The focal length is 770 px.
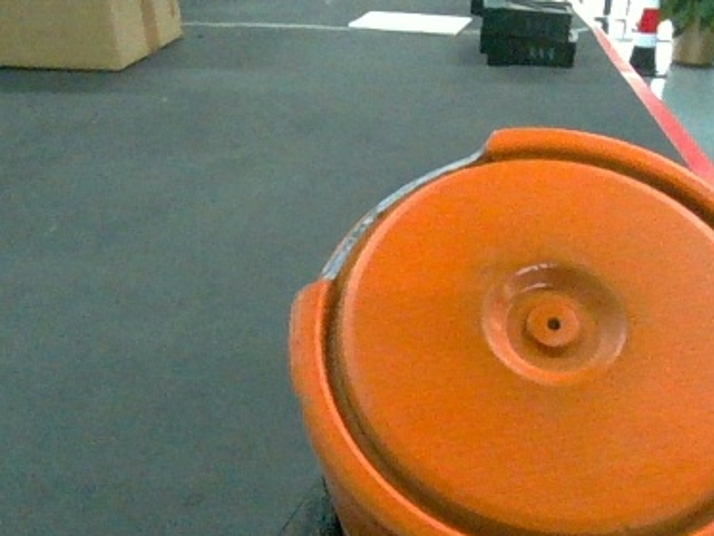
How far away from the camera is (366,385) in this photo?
63 mm

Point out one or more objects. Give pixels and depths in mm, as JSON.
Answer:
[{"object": "orange cap", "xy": [561, 383], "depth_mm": 63}]

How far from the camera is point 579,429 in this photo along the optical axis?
0.200ft

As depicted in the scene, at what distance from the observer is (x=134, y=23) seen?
1.228 metres

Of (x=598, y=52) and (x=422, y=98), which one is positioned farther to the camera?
(x=598, y=52)

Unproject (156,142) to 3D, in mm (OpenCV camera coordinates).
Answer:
(-230, -143, 919)

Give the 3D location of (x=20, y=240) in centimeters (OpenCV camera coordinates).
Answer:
(-29.3, -2.3, 69.6)

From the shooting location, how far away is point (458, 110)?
1.020m

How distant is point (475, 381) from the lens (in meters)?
0.063

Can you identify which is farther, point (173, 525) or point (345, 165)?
point (345, 165)

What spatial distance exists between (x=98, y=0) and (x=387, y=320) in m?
1.202

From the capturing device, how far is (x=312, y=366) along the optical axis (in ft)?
0.214

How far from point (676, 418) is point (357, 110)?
985 millimetres

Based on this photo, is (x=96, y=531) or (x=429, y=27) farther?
(x=429, y=27)

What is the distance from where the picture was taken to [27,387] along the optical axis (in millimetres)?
496

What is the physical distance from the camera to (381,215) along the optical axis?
0.071 metres

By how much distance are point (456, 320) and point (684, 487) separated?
0.075ft

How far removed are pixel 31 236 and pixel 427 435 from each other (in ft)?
2.303
